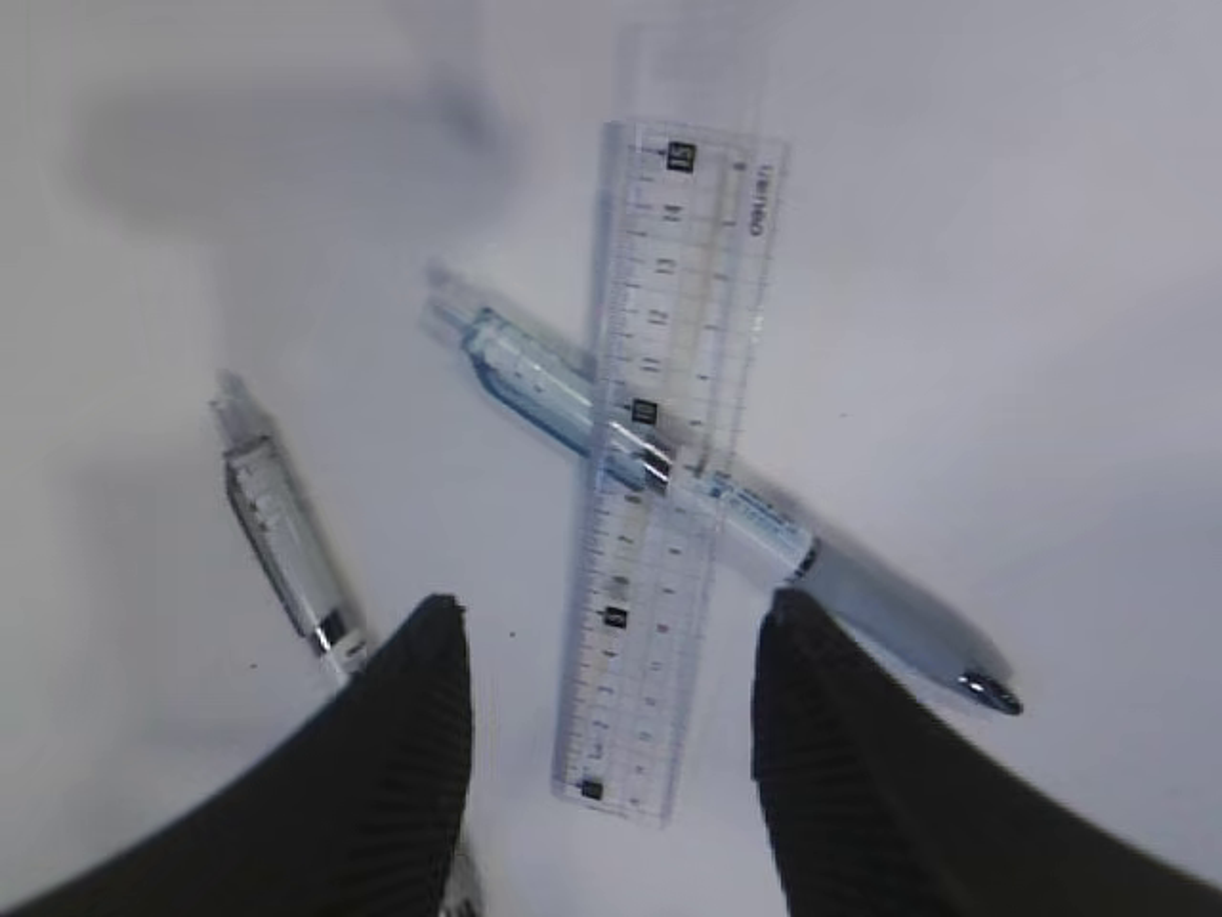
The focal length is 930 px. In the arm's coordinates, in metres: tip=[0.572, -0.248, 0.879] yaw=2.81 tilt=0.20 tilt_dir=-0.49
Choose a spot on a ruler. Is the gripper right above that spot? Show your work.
Ruler: pixel (690, 191)
Going straight down, the gripper lands at: (671, 410)
Error right in the image ~ 0.002 m
Error up in the image ~ 0.043 m
Image right, in the arm's axes = (cos(yaw), sin(yaw)) = (cos(2.81), sin(2.81)) = (-0.946, 0.326)
Image up, in the arm's axes = (-sin(yaw), cos(yaw)) = (-0.326, -0.946)
Move = error right * image right + error up * image up = 0.002 * (-0.946, 0.326) + 0.043 * (-0.326, -0.946) = (-0.016, -0.040) m
New position = tip + move = (0.572, -0.248) + (-0.016, -0.040) = (0.556, -0.288) m
Length of the move = sqrt((-0.016)**2 + (-0.040)**2) = 0.043 m
Lined up (within 0.02 m)? 0.043 >= 0.02, so no
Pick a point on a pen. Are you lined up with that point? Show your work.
Pen: pixel (527, 373)
Going straight down, the gripper lands at: (671, 410)
Error right in the image ~ -0.030 m
Error up in the image ~ 0.005 m
Image right, in the arm's axes = (cos(yaw), sin(yaw)) = (cos(2.81), sin(2.81)) = (-0.946, 0.326)
Image up, in the arm's axes = (-sin(yaw), cos(yaw)) = (-0.326, -0.946)
Move = error right * image right + error up * image up = -0.030 * (-0.946, 0.326) + 0.005 * (-0.326, -0.946) = (0.027, -0.015) m
New position = tip + move = (0.572, -0.248) + (0.027, -0.015) = (0.599, -0.263) m
Length of the move = sqrt(0.027**2 + (-0.015)**2) = 0.031 m
Lined up (within 0.02 m)? 0.031 >= 0.02, so no
